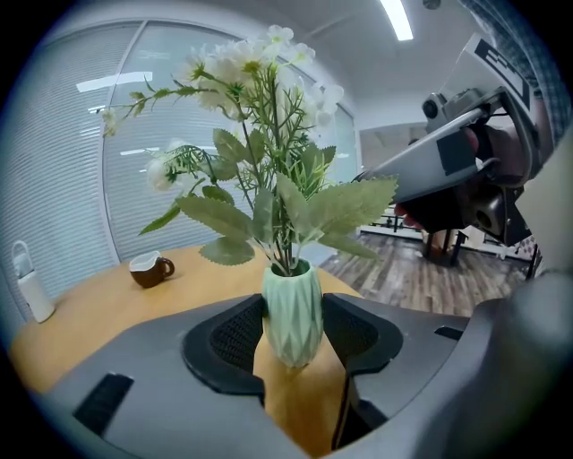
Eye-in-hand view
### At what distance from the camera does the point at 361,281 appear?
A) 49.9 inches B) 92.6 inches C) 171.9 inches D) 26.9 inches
A

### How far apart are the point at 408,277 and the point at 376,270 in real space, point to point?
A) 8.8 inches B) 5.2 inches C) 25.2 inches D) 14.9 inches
D

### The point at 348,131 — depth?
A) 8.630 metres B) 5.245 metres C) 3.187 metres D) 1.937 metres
D

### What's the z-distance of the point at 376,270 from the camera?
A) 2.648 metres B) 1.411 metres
B

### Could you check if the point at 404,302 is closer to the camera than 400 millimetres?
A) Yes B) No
B

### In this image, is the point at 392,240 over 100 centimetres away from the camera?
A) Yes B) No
A

